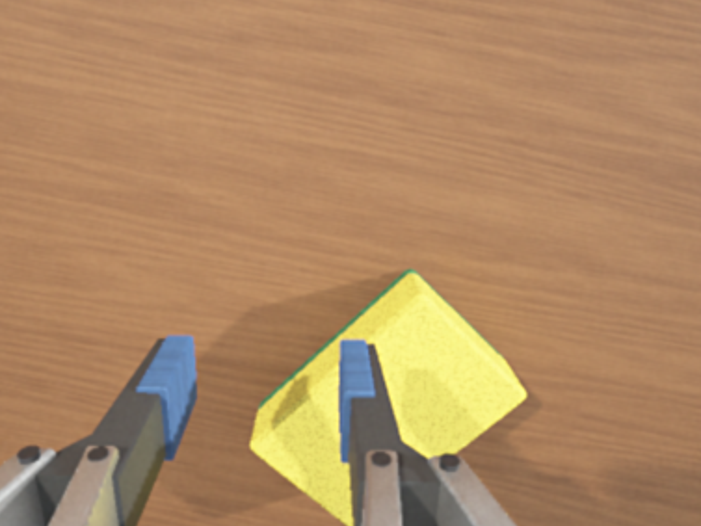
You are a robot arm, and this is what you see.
measured depth of the sponge at (421, 381) ... 0.23 metres
the sponge at (421, 381) ↔ the surface at (198, 233) distance ... 0.12 metres
estimated depth of the surface at (679, 385) ... 0.28 metres
